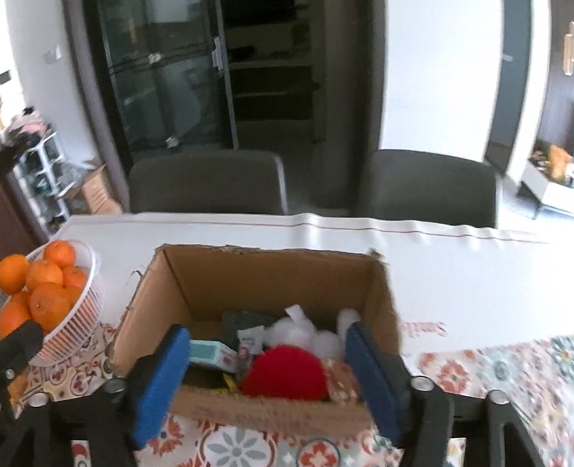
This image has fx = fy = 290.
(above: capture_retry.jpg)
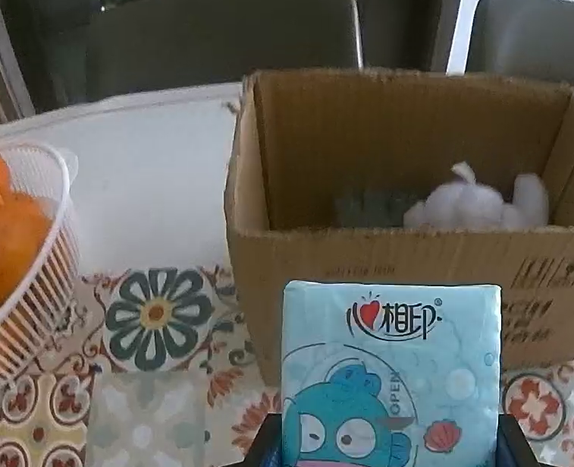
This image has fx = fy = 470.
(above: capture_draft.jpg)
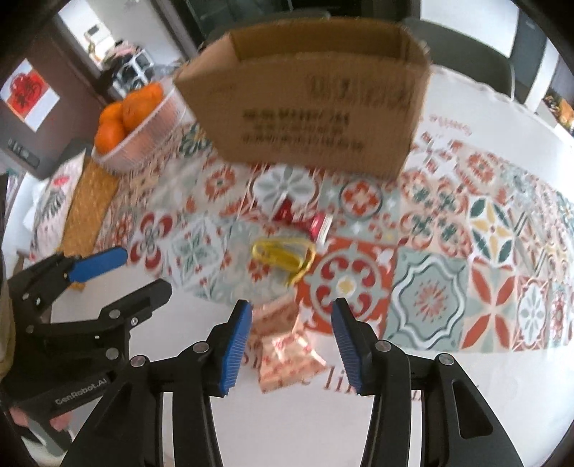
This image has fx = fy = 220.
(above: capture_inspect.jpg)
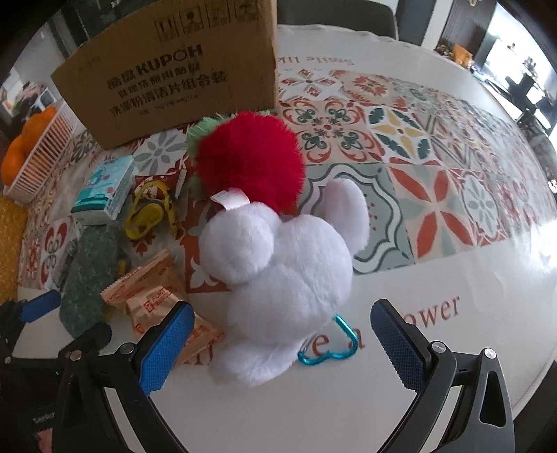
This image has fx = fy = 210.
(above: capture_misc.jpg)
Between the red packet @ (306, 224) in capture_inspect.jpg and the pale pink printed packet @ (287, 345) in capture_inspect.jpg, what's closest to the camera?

pale pink printed packet

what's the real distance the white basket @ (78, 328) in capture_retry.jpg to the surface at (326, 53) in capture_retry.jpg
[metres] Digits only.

1.492

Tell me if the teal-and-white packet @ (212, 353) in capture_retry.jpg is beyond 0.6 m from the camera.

no

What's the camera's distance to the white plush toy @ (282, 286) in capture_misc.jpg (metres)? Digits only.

0.097

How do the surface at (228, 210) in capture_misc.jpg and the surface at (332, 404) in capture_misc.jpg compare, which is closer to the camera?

surface at (228, 210) in capture_misc.jpg

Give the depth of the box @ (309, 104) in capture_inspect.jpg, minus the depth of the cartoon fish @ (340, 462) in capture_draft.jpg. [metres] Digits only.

0.068

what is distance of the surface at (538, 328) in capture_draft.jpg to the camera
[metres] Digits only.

0.250

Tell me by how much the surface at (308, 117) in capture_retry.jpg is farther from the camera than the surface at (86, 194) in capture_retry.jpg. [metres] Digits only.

1.642

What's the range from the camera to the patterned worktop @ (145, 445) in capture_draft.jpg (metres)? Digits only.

0.291

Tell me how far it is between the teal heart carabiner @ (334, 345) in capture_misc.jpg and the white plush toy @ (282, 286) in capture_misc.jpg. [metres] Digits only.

0.077

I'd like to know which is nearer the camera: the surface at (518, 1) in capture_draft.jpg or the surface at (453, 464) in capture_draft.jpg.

surface at (453, 464) in capture_draft.jpg

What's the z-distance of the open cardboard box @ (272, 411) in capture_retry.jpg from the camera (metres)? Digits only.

0.187

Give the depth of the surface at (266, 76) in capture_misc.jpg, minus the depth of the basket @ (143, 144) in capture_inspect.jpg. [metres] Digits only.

-0.161

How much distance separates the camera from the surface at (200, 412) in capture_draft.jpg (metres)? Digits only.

0.304

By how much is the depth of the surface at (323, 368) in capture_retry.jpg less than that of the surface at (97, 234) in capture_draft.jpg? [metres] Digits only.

0.203

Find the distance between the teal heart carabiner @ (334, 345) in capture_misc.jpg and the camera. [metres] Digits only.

0.137

